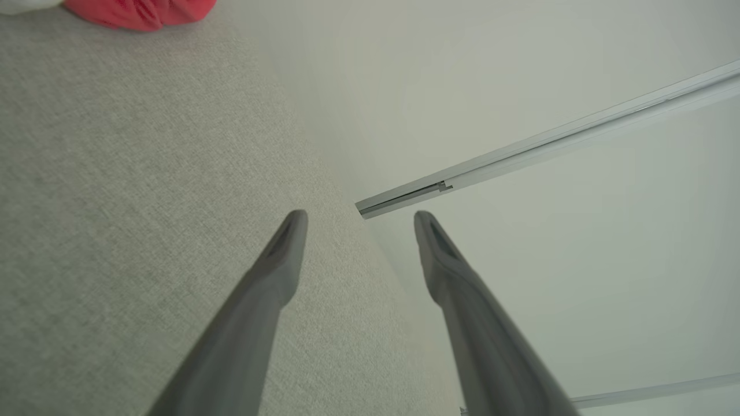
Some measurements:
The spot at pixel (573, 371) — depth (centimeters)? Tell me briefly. The depth of the spot at pixel (573, 371) is 101.4 cm.
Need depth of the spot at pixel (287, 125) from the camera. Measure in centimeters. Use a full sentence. From the viewpoint of this photo, the spot at pixel (287, 125) is 34.6 cm away.
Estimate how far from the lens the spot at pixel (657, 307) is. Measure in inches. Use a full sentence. The z-distance from the camera to the spot at pixel (657, 307) is 32.6 in.
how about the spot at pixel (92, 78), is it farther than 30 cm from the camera Nope.
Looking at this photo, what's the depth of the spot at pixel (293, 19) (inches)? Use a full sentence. The estimated depth of the spot at pixel (293, 19) from the camera is 23.6 in.
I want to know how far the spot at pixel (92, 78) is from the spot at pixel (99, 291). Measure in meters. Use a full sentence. Measured in 3D, the distance from the spot at pixel (92, 78) to the spot at pixel (99, 291) is 0.120 m.
